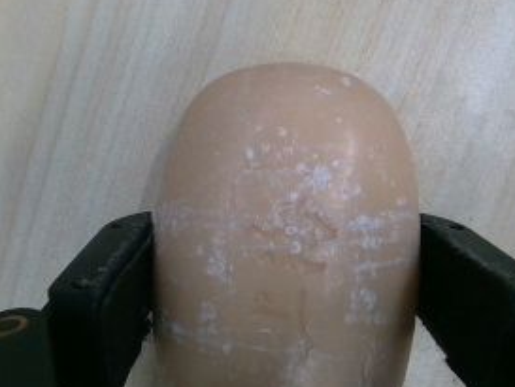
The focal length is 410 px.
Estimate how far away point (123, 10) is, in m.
0.11
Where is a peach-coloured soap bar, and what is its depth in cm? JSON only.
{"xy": [287, 218], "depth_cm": 7.0}
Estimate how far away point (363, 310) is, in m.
0.07
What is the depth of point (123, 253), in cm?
7.5
